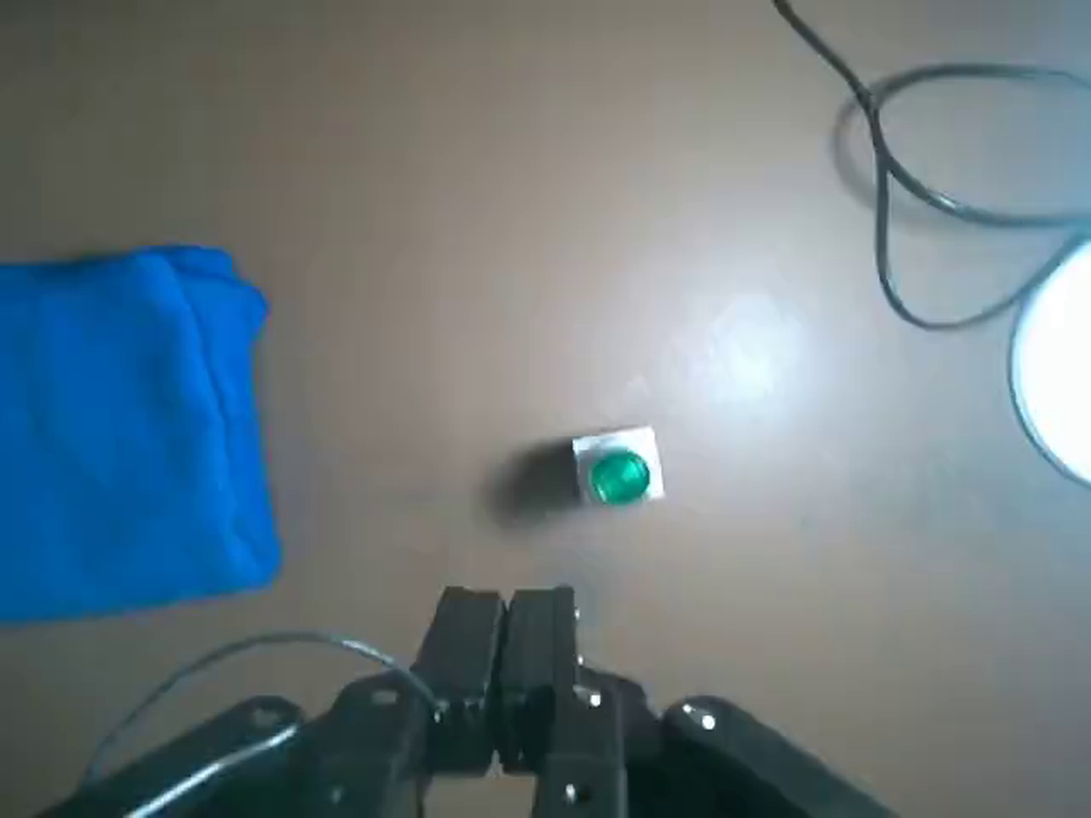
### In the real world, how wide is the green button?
It's about 2.4 cm across.

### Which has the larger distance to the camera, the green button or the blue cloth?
The blue cloth is deeper.

